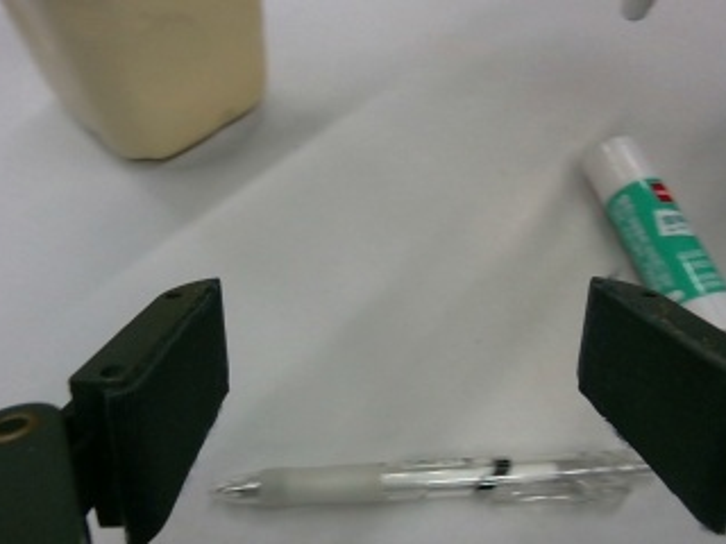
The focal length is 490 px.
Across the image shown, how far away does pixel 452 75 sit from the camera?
0.278 metres

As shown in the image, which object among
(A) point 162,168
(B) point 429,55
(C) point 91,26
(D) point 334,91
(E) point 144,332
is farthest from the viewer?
(B) point 429,55

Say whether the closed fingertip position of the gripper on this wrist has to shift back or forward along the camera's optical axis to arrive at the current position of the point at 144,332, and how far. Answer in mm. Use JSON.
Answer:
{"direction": "back", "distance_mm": 38}

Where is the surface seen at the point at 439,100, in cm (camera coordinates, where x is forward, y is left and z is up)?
(26.6, -4.1, 9.3)

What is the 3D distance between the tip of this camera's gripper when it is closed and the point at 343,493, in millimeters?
77

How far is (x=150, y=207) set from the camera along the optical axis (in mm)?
214

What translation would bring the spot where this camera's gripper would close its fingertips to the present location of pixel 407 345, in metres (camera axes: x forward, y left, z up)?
(0.077, -0.007, -0.021)

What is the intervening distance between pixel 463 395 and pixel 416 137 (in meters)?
0.134

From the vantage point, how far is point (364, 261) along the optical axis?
0.209 m

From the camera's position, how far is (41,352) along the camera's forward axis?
0.177 meters

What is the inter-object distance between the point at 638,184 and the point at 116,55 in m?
0.212

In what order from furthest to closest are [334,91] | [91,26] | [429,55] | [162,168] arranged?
[429,55] → [334,91] → [162,168] → [91,26]

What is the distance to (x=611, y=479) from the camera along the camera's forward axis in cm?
16.7

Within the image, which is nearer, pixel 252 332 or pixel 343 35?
pixel 252 332

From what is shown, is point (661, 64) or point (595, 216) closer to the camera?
point (595, 216)

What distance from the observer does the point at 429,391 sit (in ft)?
0.595

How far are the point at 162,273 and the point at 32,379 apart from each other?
5.7 cm

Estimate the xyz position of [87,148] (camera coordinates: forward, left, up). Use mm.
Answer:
(229, 128, 58)

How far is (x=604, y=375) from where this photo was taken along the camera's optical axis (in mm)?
93

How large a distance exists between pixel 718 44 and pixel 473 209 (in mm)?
234

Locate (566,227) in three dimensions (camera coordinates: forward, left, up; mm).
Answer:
(227, -94, 20)

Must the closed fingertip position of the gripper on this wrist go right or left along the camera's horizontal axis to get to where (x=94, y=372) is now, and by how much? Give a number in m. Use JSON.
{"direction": "left", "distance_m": 0.045}

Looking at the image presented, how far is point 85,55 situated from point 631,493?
24.3cm

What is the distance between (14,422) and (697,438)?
0.314 feet

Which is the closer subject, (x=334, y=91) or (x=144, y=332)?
(x=144, y=332)

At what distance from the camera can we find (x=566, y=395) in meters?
0.185

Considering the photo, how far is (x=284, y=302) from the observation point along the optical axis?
195 millimetres
